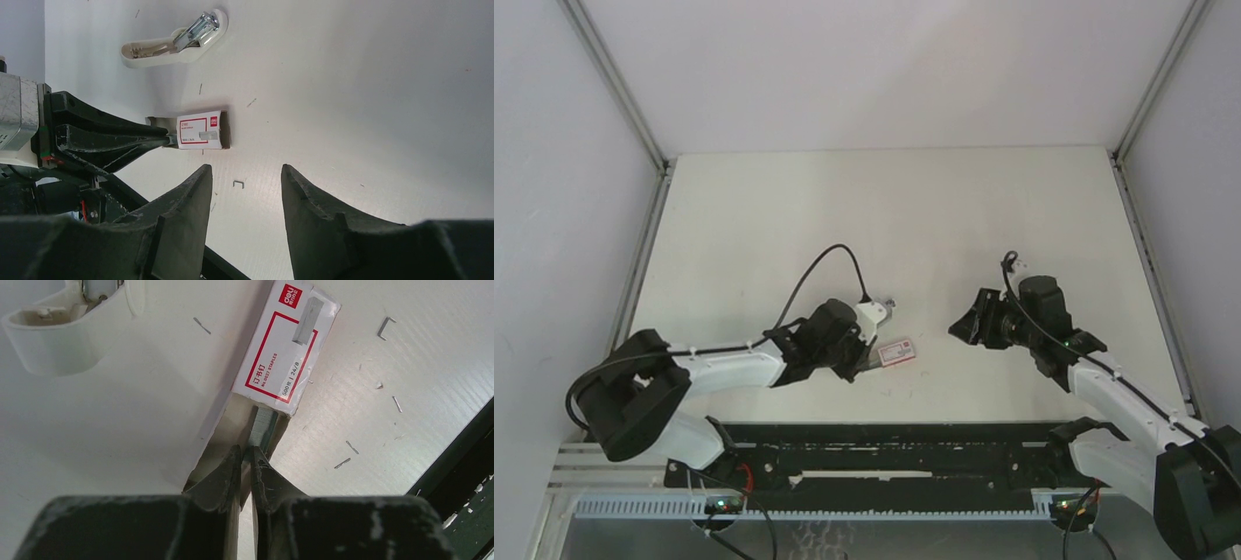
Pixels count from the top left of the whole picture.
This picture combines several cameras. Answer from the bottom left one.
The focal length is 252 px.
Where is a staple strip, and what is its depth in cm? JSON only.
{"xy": [264, 423], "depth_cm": 14.9}
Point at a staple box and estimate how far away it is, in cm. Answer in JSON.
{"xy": [285, 346], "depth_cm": 13.5}
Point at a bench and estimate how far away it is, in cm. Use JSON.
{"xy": [116, 426], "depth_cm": 14.4}
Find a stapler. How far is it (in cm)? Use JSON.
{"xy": [70, 335], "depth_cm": 7.6}
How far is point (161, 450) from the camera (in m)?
0.15
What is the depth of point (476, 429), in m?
0.18
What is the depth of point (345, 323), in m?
0.15
